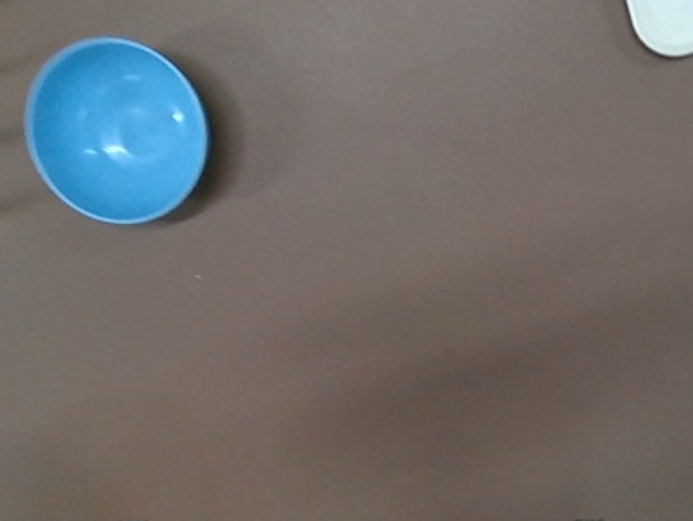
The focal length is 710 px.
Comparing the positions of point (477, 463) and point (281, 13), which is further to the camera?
point (477, 463)

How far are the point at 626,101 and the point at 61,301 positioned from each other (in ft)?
1.625

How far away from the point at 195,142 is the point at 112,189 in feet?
0.258

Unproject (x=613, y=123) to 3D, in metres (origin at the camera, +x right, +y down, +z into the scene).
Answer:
(0.207, -0.106, 0.535)

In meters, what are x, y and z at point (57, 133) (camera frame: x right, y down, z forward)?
(-0.220, -0.097, 0.564)

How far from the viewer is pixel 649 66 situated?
0.522 meters

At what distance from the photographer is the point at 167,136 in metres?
0.578

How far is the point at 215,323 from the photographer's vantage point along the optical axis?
616 millimetres

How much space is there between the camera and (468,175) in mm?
560

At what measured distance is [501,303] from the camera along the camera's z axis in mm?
577

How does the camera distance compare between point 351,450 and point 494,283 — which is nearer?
point 494,283

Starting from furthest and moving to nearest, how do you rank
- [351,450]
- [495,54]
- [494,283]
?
[351,450] → [494,283] → [495,54]

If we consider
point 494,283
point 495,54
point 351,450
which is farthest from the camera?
point 351,450

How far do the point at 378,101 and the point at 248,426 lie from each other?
0.987 feet

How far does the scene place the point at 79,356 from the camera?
64.0 cm

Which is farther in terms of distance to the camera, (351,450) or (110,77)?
(351,450)

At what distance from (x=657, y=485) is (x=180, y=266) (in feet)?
1.473

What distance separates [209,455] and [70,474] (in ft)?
0.438

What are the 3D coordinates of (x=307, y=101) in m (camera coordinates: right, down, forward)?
(-0.030, -0.125, 0.566)

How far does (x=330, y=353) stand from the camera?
0.607 metres

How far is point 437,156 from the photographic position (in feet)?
1.838

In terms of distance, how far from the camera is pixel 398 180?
0.568 meters

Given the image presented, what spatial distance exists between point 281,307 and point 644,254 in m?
0.301
